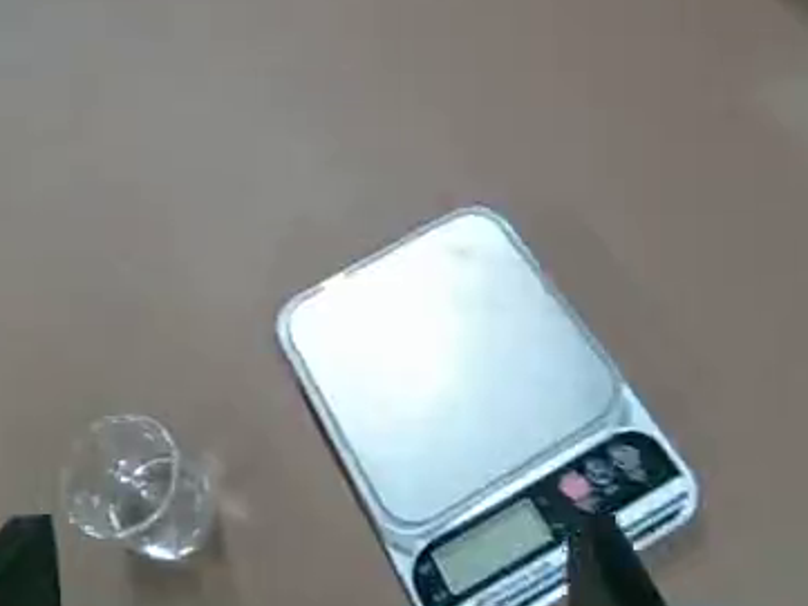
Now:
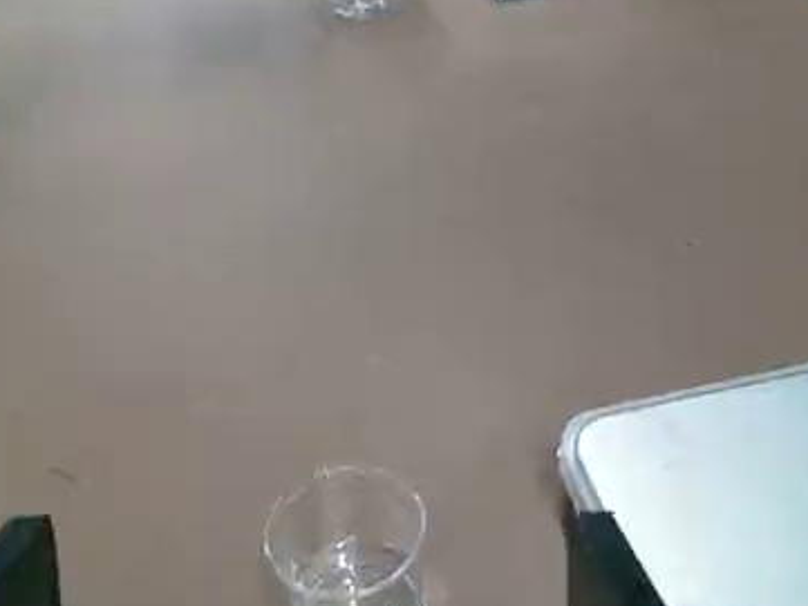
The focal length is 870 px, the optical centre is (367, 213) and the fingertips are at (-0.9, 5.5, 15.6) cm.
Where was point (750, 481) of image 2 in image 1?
[417, 333]
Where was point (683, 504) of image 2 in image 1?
[369, 364]
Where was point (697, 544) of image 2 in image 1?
[382, 395]
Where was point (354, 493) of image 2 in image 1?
[118, 435]
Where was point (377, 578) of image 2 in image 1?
[157, 491]
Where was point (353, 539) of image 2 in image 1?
[124, 462]
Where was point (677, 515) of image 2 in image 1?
[365, 374]
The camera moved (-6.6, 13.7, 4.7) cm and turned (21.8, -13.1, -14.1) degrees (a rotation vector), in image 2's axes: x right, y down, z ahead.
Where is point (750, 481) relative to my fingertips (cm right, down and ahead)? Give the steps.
In image 1: (417, 333)
Lens distortion: small
Corrected for the turn = (417, 333) rotated by (-21.8, 13.1, 14.1) degrees = (562, 758)
Parallax in y = 758 - 481 = 277 px
Pixels from centre = 758 - 213 = 545 px
Depth = (focal length * move down - pixels from centre * move ahead) / parallax = (870 * 13.7 - 545 * 4.7) / 277 = (11919 - 2561.5) / 277 = 9357.5 / 277 = 33.8 cm
Right of the camera ~ 15.0 cm
Down from the camera ~ 10.5 cm
Offset = (right, down, depth) - fingertips = (15.0, 10.5, 33.8) - (-0.9, 5.5, 15.6) = (15.9, 5.0, 18.2) cm
If I closed now, would that point be between the fingertips? no
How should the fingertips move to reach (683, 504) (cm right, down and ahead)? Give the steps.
In image 1: (369, 364)
Lens distortion: small
Corrected for the turn = (369, 364) rotated by (-21.8, 13.1, 14.1) degrees = (498, 778)
Parallax in y = 778 - 504 = 274 px
Pixels from centre = 778 - 213 = 565 px
Depth = (focal length * move down - pixels from centre * move ahead) / parallax = (870 * 13.7 - 565 * 4.7) / 274 = (11919 - 2655.5) / 274 = 9263.5 / 274 = 33.8 cm
Right of the camera = (x - centre x) * depth / focal length = (683 - 367) * 33.8 / 870 = 12.3 cm
Down from the camera = (y - centre y) * depth / focal length = (504 - 213) * 33.8 / 870 = 11.3 cm
Offset = (right, down, depth) - fingertips = (12.3, 11.3, 33.8) - (-0.9, 5.5, 15.6) = (13.2, 5.8, 18.2) cm
If I closed now, would that point be between the fingertips? no
